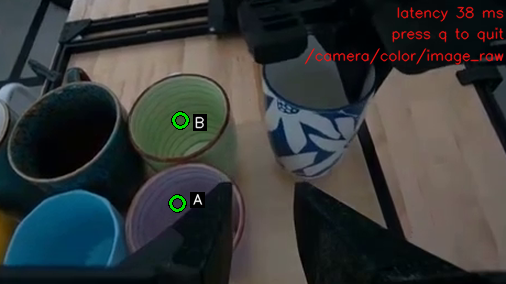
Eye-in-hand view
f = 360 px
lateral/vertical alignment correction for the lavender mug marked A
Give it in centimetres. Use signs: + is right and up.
(-5.8, -9.0)
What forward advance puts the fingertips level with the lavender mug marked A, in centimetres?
15.5
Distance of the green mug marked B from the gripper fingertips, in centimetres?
22.7
